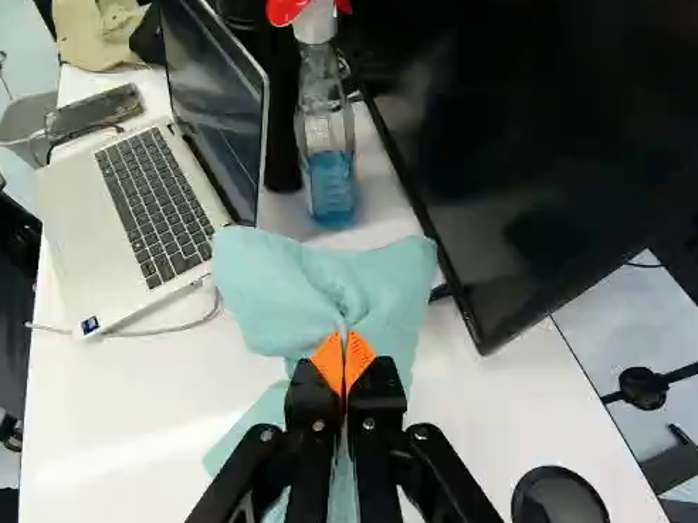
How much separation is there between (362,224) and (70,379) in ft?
1.29

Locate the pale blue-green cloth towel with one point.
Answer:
(324, 291)

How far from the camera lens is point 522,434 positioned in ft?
1.09

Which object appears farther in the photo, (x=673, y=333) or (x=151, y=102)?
(x=673, y=333)

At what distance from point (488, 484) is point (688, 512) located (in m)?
0.64

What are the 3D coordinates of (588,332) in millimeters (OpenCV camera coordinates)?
(820, 245, 1158)

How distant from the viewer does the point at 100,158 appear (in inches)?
20.48

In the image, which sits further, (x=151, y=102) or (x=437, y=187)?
(x=151, y=102)

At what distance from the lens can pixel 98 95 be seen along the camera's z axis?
0.60m

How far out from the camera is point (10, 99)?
1.90 m

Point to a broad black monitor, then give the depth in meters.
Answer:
(525,105), 0.199 meters

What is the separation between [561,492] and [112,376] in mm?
478

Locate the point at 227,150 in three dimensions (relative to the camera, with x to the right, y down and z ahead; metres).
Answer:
(-0.142, -0.128, 0.402)

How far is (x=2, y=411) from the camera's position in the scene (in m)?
1.05

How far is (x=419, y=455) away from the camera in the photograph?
0.11 metres

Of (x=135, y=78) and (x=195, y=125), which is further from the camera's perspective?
(x=135, y=78)

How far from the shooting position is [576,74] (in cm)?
16.4

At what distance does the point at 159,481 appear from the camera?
30.9cm

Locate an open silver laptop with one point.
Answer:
[143, 211]

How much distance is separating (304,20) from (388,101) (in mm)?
168
